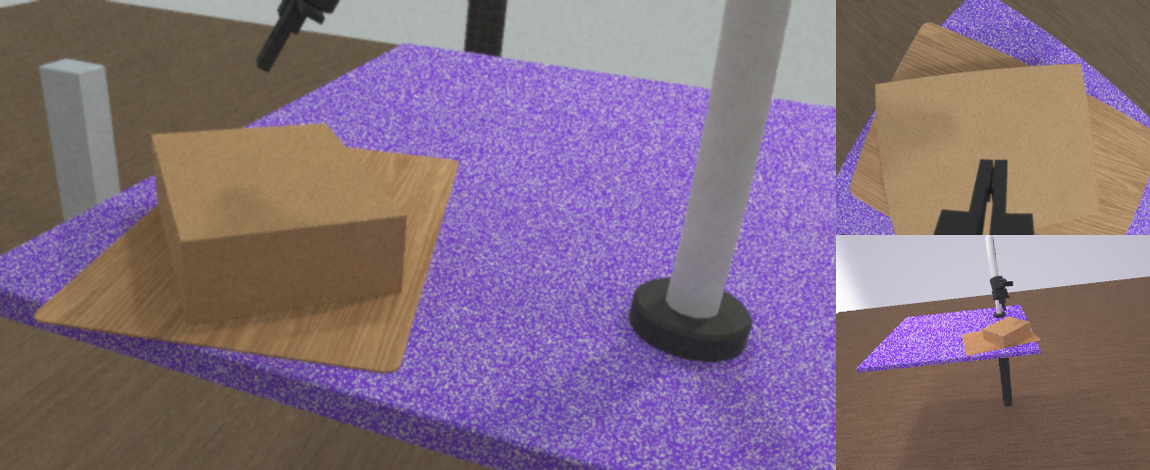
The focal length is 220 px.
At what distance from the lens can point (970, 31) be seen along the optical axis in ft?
0.978

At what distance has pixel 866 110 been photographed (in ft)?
3.818

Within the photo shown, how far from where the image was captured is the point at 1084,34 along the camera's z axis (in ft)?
4.151

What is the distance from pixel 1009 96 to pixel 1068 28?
1.253 meters

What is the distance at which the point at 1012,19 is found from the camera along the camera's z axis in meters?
0.303

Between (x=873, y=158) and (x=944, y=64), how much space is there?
163mm

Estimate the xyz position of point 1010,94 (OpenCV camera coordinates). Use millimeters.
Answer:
(18, -23, 221)

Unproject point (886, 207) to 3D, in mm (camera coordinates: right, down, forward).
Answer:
(-149, 124, 271)

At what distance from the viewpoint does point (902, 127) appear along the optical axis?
21.3cm

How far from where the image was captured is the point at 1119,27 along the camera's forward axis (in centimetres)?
128.8

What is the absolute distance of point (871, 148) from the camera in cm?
27.6

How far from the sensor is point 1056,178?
21.6 centimetres

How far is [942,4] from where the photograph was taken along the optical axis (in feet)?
4.058

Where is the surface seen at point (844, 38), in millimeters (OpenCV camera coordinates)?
(-989, -500, 1190)
